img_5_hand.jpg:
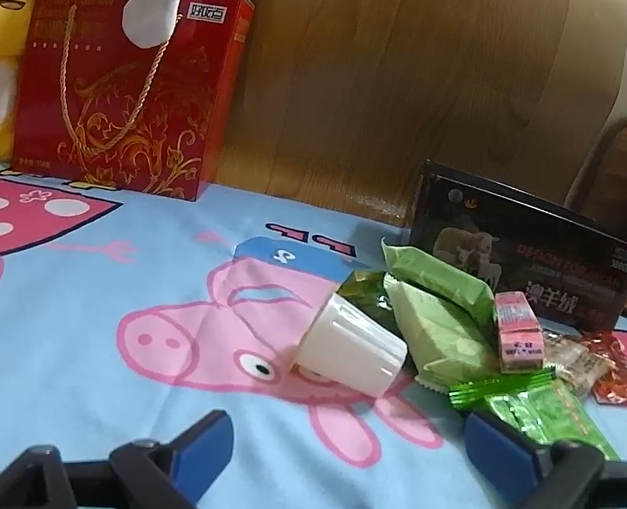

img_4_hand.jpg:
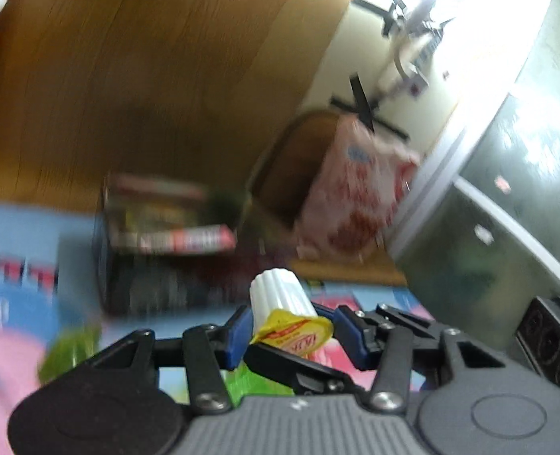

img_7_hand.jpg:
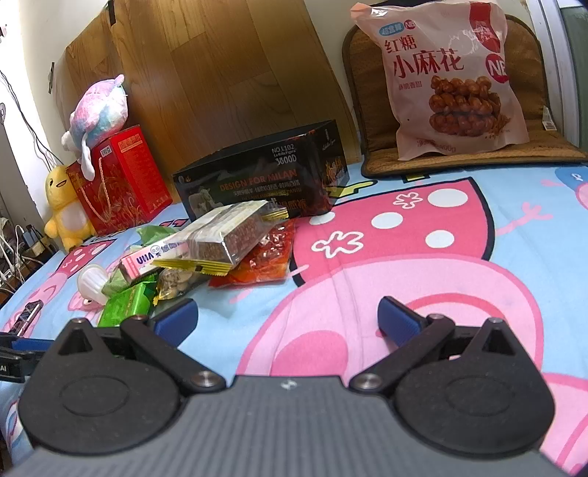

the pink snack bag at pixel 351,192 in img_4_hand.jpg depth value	438 mm
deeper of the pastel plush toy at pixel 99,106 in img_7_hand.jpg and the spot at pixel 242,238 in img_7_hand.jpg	The pastel plush toy at pixel 99,106 in img_7_hand.jpg
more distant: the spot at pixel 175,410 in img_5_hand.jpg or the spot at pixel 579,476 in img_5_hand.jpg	The spot at pixel 175,410 in img_5_hand.jpg
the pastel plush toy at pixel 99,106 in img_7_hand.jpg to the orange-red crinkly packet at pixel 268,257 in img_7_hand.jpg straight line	441 mm
